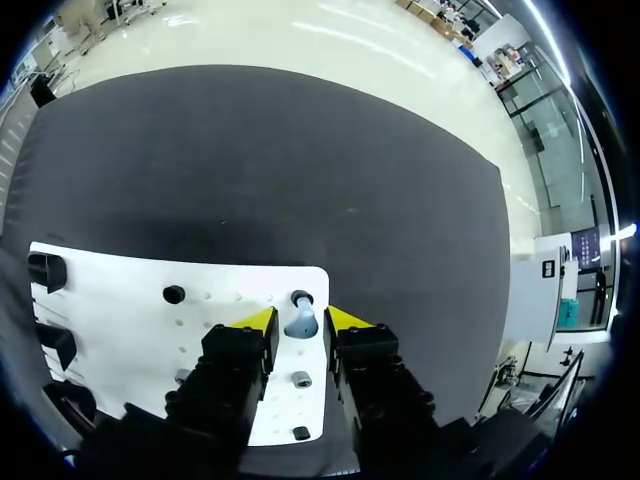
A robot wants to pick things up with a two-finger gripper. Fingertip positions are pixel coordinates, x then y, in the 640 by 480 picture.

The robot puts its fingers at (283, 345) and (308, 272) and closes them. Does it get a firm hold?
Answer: Yes

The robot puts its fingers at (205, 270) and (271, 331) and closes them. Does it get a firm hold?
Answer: No

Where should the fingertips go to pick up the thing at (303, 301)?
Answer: [[271, 295], [317, 323]]

